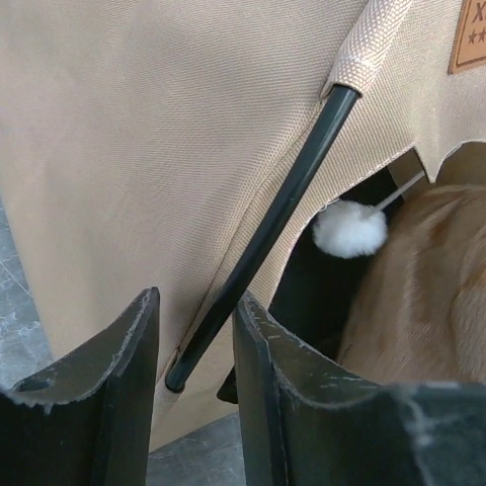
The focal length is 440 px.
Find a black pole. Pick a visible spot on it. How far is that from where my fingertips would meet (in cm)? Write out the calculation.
Where the fingertips would meet: at (196, 299), depth ≈ 14.9 cm
Black pole: at (271, 218), depth ≈ 12.1 cm
Forward = object depth - fingertip depth = 12.1 - 14.9 = -2.8 cm
Right of the fingertips ≈ 2.1 cm
Down from the fingertips ≈ -2.6 cm
Distance = sqrt(forward^2 + right^2 + down^2) = sqrt((-2.8)^2 + 2.1^2 + (-2.6)^2) = 4.4 cm
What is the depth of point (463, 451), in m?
0.031
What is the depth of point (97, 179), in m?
0.196
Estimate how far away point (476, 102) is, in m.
0.182
